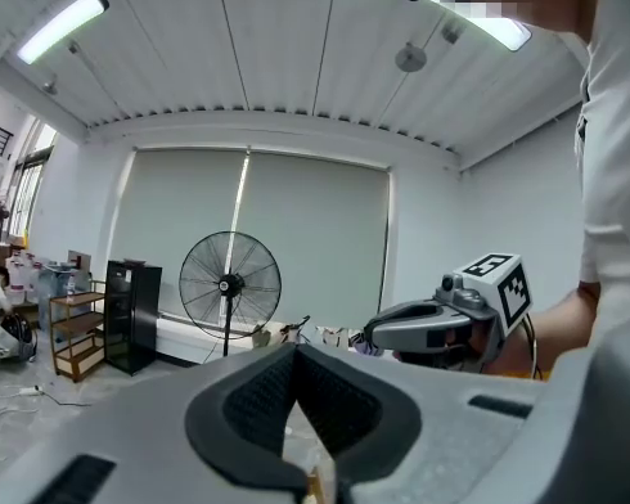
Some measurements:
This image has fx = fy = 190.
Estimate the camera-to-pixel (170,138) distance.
6.1 feet
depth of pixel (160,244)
6.3 feet
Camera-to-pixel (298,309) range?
6.8 feet
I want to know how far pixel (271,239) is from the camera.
6.9 feet
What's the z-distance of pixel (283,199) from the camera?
7.1 feet
